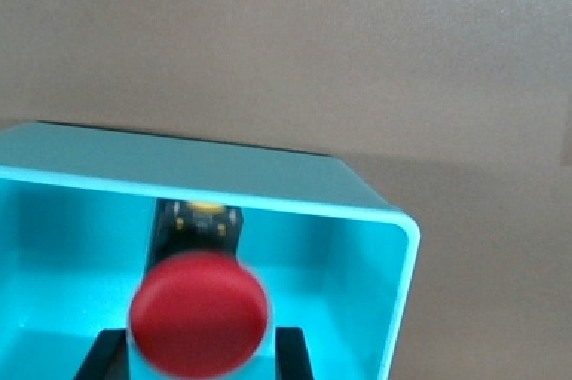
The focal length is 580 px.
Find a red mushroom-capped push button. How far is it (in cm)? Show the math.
Position in the image: (199, 316)
Opposite edges: (138, 286), (267, 299)
Apparent span = sqrt((267 - 138)**2 + (299 - 286)**2) = 130 px
Real span ~ 3.3 cm
Depth = focal length * real span / apparent span = 580 * 3.3 / 130 = 14.7 cm
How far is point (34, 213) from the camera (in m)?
0.23
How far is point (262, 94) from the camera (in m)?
0.22
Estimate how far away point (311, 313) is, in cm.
24.0
